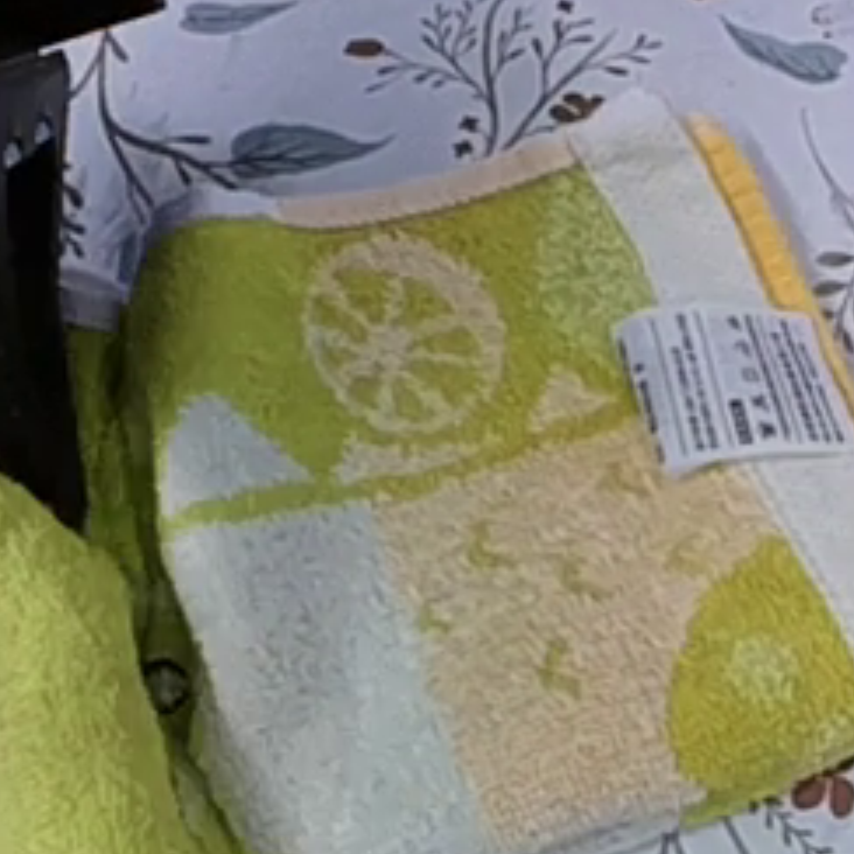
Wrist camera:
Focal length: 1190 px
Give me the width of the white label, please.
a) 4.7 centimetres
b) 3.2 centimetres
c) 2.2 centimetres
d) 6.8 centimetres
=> b) 3.2 centimetres
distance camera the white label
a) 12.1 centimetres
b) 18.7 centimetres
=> b) 18.7 centimetres
